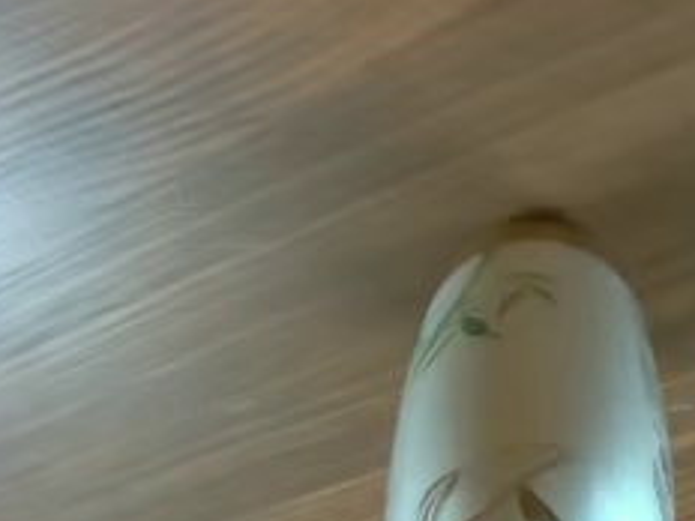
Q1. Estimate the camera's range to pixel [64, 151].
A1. 26.0 cm

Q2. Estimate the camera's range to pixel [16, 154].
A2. 26.4 cm

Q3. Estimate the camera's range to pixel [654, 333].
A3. 23.9 cm

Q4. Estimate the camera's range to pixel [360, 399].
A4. 26.3 cm

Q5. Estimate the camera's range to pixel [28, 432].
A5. 28.8 cm

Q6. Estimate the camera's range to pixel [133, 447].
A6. 28.3 cm

